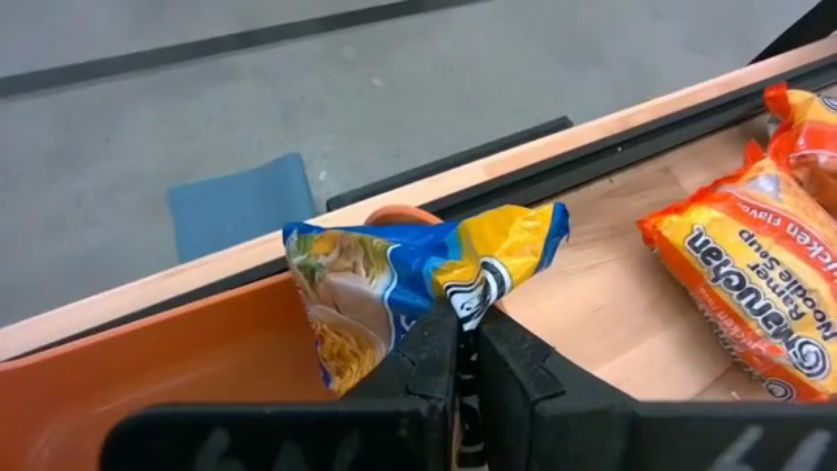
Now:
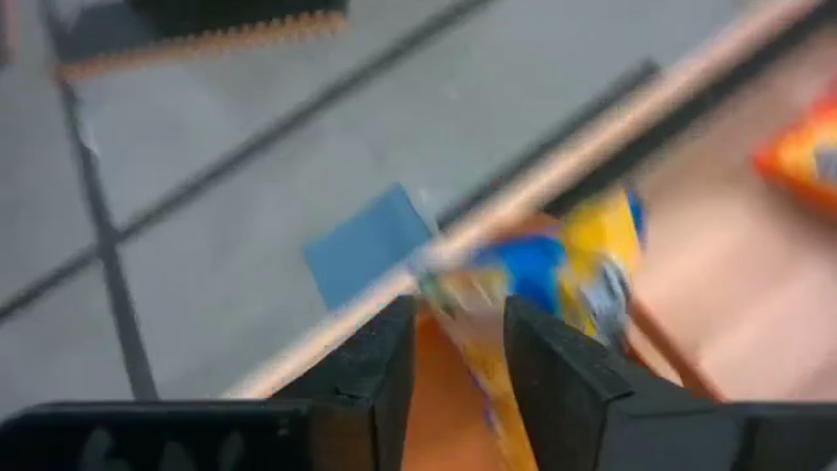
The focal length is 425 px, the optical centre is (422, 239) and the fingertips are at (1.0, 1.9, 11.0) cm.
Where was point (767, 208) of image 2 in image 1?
[642, 269]
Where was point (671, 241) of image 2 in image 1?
[550, 277]
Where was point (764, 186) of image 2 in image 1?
[644, 249]
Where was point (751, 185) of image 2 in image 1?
[632, 245]
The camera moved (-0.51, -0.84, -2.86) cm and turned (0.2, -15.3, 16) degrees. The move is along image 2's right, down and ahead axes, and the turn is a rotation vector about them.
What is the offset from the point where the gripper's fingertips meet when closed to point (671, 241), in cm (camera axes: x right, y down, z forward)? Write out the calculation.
Match in image 1: (550, 277)
Lens distortion: small
Corrected for the turn = (550, 277) rotated by (-0.2, 15.3, -16) degrees = (694, 225)
Disparity in x = 694 − 671 = 23 px
Pixels from centre = 694 − 422 = 272 px
Depth = (focal length × move right − pixels from centre × move ahead) ÷ disparity = (425 × (-0.51) − 272 × (-2.86)) ÷ 23 = (-216.75 − (-777.92)) ÷ 23 = 561.17 ÷ 23 = 24.4 cm
Right of the camera ≈ 14.5 cm
Down from the camera ≈ 0.1 cm
Offset = (right, down, depth) − fingertips = (14.5, 0.1, 24.4) − (1.0, 1.9, 11.0) = (13.5, -1.8, 13.4) cm
Between the fingers? no
